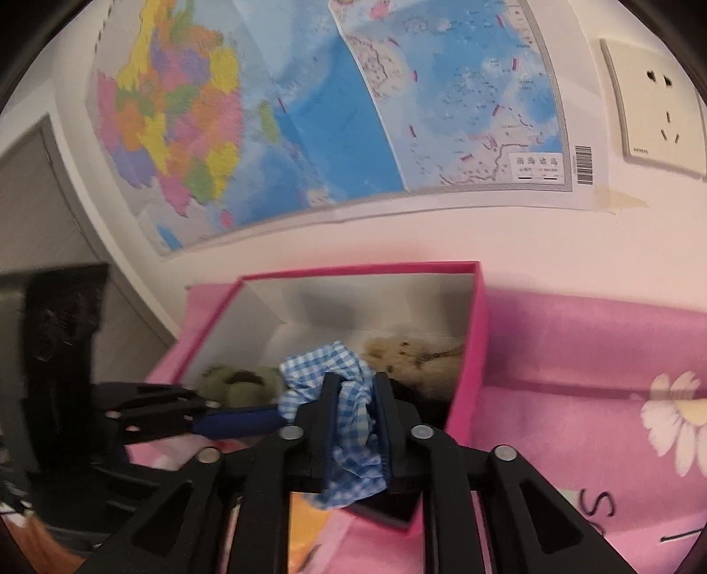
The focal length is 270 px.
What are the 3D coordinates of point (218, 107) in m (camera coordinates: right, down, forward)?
(-0.149, -0.221, 0.205)

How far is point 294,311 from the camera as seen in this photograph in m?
0.34

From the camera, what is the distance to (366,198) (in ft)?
0.75

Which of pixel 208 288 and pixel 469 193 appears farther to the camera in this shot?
pixel 208 288

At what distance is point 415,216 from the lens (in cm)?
21.8

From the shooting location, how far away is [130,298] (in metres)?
1.07

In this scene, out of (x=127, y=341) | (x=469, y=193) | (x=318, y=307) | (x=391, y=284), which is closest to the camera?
(x=469, y=193)

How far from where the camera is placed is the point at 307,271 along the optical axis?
26.4 centimetres

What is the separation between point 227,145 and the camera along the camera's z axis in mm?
242

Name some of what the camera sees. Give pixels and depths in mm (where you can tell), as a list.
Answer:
- box (479, 353)
- scrunchie (356, 412): 106 mm

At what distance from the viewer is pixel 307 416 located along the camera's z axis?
84mm

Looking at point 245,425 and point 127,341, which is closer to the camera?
point 245,425

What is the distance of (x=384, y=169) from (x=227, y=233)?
282 millimetres

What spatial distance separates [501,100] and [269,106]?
7.66 inches

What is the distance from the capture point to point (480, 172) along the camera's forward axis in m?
0.16

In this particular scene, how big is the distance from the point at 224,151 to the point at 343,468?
0.33m

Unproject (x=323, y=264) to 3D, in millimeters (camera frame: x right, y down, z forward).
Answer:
(-39, -57, 329)

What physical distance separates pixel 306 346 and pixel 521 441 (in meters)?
0.26
